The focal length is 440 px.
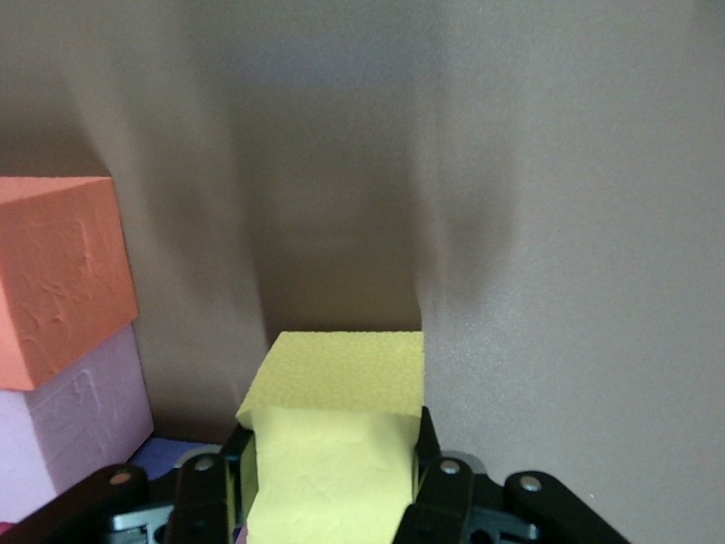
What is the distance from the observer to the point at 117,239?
181 millimetres

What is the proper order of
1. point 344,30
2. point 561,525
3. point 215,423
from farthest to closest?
point 215,423 > point 344,30 > point 561,525

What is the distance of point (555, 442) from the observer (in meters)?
0.20

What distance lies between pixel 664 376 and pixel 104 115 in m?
0.25

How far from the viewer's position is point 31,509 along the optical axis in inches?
6.34

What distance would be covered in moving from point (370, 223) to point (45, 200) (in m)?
0.11

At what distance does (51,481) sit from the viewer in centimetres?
15.7

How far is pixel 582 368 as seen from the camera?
7.17 inches

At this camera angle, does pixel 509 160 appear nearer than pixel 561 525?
No

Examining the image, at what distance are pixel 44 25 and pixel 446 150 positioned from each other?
0.15 meters

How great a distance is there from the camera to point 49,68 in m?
0.17

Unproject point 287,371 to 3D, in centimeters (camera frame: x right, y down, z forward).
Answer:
(-2.7, 3.2, 15.0)

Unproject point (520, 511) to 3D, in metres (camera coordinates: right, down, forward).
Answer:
(0.036, 0.055, 0.101)

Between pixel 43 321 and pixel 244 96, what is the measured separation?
0.10 m

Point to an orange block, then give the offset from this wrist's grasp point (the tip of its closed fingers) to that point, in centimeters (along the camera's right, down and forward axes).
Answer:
(57,272), offset (-9.7, -6.4, -1.3)

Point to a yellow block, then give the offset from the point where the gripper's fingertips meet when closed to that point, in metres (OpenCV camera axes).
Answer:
[340, 453], offset (0.003, -0.009, -0.033)

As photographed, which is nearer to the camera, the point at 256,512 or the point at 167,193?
the point at 256,512

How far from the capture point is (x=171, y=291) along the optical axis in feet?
0.63

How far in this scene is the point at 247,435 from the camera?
0.437 feet
